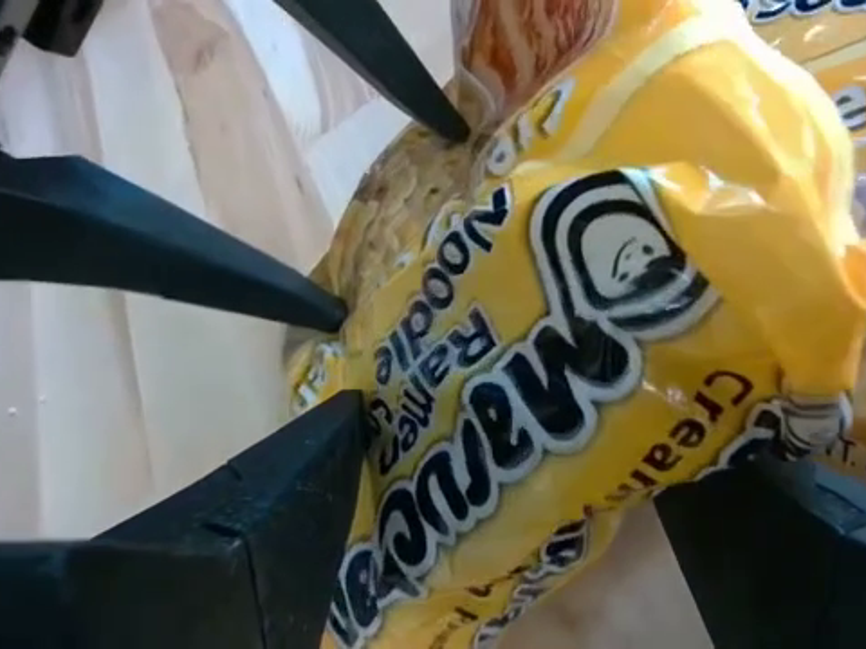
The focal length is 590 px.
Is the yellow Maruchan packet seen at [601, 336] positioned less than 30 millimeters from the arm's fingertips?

nope

